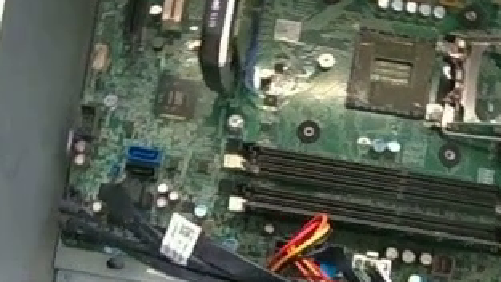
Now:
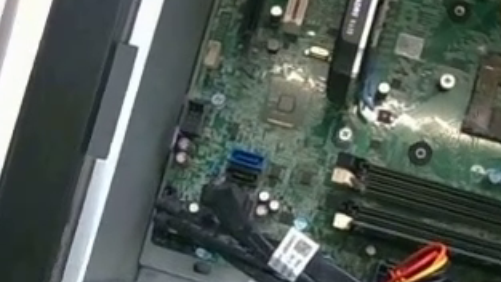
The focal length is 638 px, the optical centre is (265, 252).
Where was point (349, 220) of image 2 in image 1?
[244, 202]
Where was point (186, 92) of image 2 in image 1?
[80, 96]
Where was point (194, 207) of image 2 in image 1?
[97, 206]
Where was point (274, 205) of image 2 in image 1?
[174, 196]
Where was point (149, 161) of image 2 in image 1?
[47, 166]
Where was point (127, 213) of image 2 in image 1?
[26, 219]
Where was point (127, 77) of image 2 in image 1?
out of view
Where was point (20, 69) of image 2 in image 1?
out of view
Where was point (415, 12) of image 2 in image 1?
out of view
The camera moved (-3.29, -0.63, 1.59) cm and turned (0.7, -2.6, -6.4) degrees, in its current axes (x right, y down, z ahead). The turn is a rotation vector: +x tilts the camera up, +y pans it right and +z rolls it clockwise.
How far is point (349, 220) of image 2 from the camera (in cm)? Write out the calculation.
In image 1: (244, 202)
Lens distortion: small
Corrected for the turn = (244, 202) rotated by (-0.7, 2.6, 6.4) degrees = (278, 209)
Shift in x = 278 − 349 = -71 px
Pixels from centre = 278 − 265 = 13 px
Depth = (focal length × move right − pixels from centre × move ahead) ÷ shift = (638 × (-3.29) − 13 × 1.59) ÷ (-71) = (-2099.02 − 20.67) ÷ (-71) = -2119.69 ÷ (-71) = 29.9 cm
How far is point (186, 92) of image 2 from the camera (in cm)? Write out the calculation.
In image 1: (80, 96)
Lens distortion: small
Corrected for the turn = (80, 96) rotated by (-0.7, 2.6, 6.4) degrees = (129, 88)
Shift in x = 129 − 186 = -57 px
Pixels from centre = 129 − 265 = -136 px
Depth = (focal length × move right − pixels from centre × move ahead) ÷ shift = (638 × (-3.29) − (-136) × 1.59) ÷ (-57) = (-2099.02 − (-216.24)) ÷ (-57) = -1882.78 ÷ (-57) = 33.0 cm
